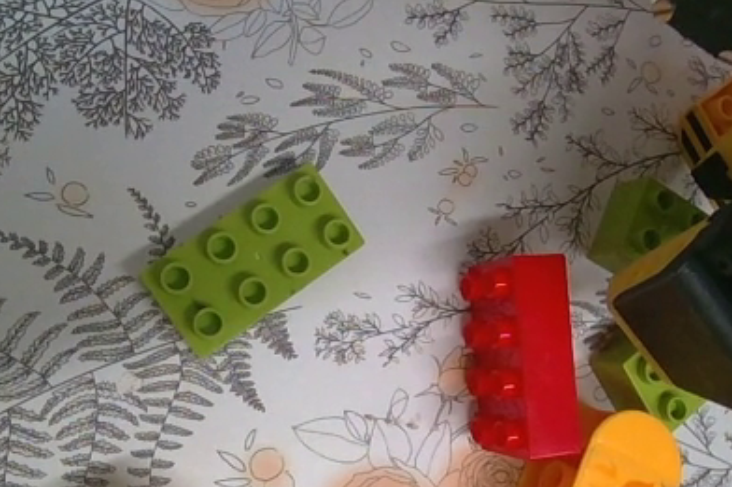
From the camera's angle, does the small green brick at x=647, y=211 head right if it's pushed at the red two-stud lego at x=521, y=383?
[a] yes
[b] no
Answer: [b]
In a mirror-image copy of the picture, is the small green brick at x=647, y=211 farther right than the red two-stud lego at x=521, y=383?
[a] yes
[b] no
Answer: [b]
